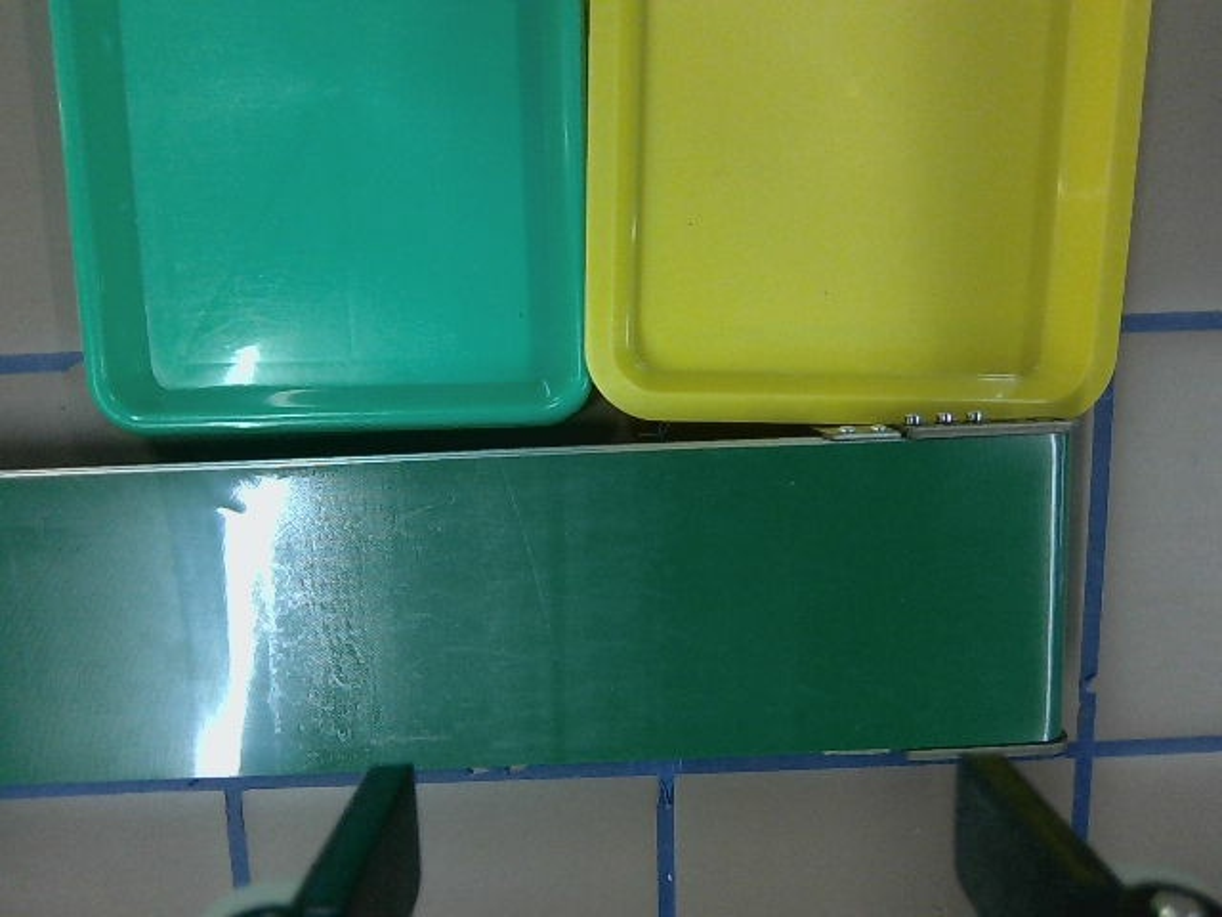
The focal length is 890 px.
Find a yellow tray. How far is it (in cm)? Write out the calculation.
Pixel: (860, 201)
Edge pixels: (589, 211), (1129, 211)
Span in the image = 1129 - 589 = 540 px
Physical span ≈ 26.1 cm
Depth = focal length * physical span / span in the image = 890 * 26.1 / 540 = 43.0 cm
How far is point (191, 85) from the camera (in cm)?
44.2
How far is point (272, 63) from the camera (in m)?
0.44
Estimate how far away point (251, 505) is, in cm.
40.5
